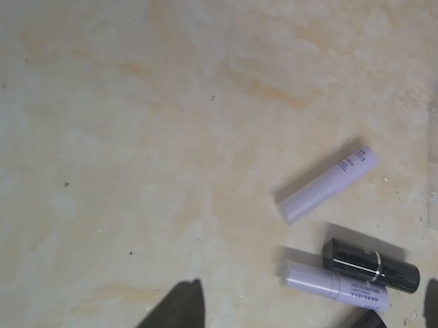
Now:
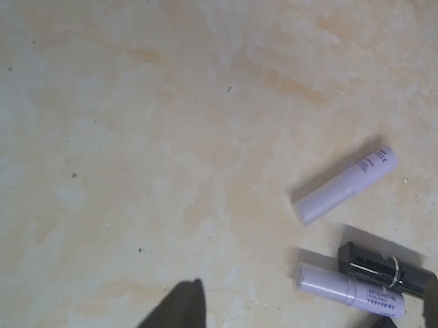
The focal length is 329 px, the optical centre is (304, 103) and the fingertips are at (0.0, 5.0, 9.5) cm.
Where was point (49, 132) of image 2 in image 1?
[41, 144]
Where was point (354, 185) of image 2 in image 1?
[335, 184]
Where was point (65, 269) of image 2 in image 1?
[59, 274]
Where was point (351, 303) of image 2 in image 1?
[335, 298]
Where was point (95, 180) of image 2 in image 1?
[87, 188]
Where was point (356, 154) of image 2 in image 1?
[337, 155]
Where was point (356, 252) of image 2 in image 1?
[338, 248]
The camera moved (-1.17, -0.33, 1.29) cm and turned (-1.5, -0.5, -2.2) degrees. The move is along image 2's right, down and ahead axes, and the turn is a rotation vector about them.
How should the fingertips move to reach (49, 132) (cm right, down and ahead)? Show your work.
Match in image 1: (41, 144)
Lens distortion: small
With the camera's turn undone = (41, 144) rotated by (1.5, 0.5, 2.2) degrees = (45, 125)
Parallax in y = 125 - 132 = -7 px, too small to triangulate
Depth by eye ~ 17.7 cm
Right of the camera ~ -13.8 cm
Down from the camera ~ 1.4 cm
From the fingertips = (right, down, depth) - fingertips = (-13.8, 1.4, 17.7) - (0.0, 5.0, 9.5) = (-13.8, -3.6, 8.2) cm
If I closed now, would that point be between the fingertips? no
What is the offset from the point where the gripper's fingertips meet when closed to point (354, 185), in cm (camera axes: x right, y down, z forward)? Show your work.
Match in image 1: (335, 184)
Lens distortion: small
With the camera's turn undone = (335, 184) rotated by (1.5, 0.5, 2.2) degrees = (335, 176)
Parallax in x = 335 - 354 = -19 px
Pixels from centre = 335 - 304 = 31 px
Depth = (focal length * move right - pixels from centre * move ahead) / parallax = (329 * (-1.17) - 31 * 1.29) / (-19) = (-384.93 - 39.99) / (-19) = -424.92 / (-19) = 22.4 cm
Right of the camera ~ 3.4 cm
Down from the camera ~ 5.2 cm
From the fingertips = (right, down, depth) - fingertips = (3.4, 5.2, 22.4) - (0.0, 5.0, 9.5) = (3.4, 0.2, 12.9) cm
If I closed now, would that point be between the fingertips? no
